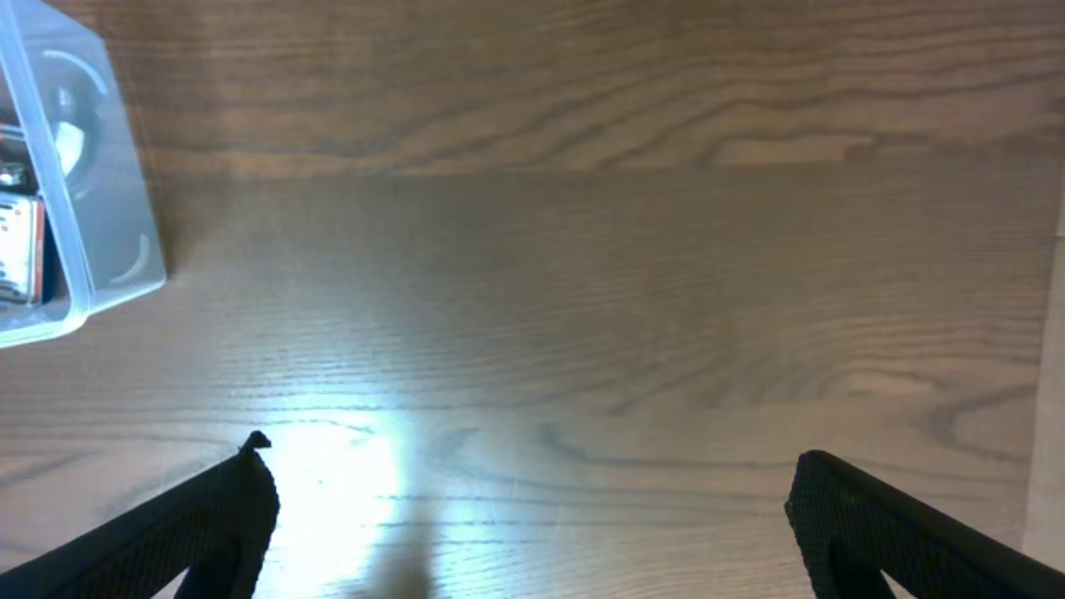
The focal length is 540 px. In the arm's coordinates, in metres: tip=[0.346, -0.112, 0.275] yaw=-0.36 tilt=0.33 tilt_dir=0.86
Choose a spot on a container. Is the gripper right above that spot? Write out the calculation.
Container: pixel (60, 99)
Going straight down, the gripper lands at: (481, 299)
Error right in the picture ≈ -0.244 m
Error up in the picture ≈ 0.122 m
Picture right, in the arm's axes = (cos(yaw), sin(yaw)) = (cos(-0.36), sin(-0.36)) = (0.936, -0.352)
Picture up, in the arm's axes = (-sin(yaw), cos(yaw)) = (0.352, 0.936)
Move = error right × picture right + error up × picture up = -0.244 × (0.936, -0.352) + 0.122 × (0.352, 0.936) = (-0.185, 0.200) m
New position = tip + move = (0.346, -0.112) + (-0.185, 0.200) = (0.161, 0.088) m
Distance to move = √((-0.185)² + 0.200²) = 0.272 m
Lined up (within 0.02 m)? 0.272 ≥ 0.02, so no
